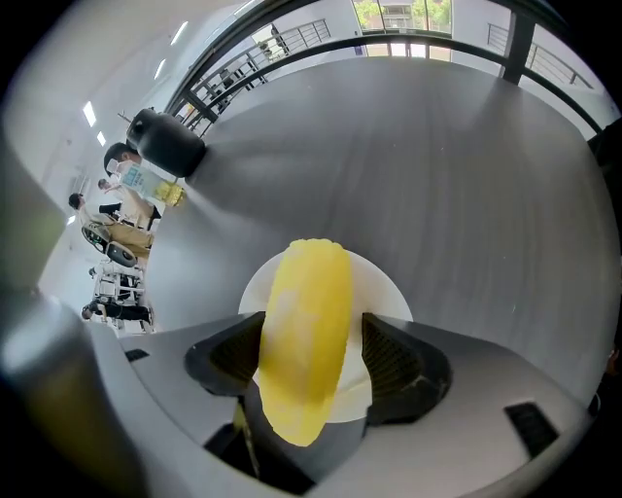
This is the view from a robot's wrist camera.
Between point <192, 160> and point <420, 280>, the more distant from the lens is point <192, 160>.
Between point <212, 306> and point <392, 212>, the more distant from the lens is point <212, 306>.
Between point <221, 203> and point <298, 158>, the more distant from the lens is point <221, 203>.
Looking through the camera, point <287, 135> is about 20.7 centimeters away.
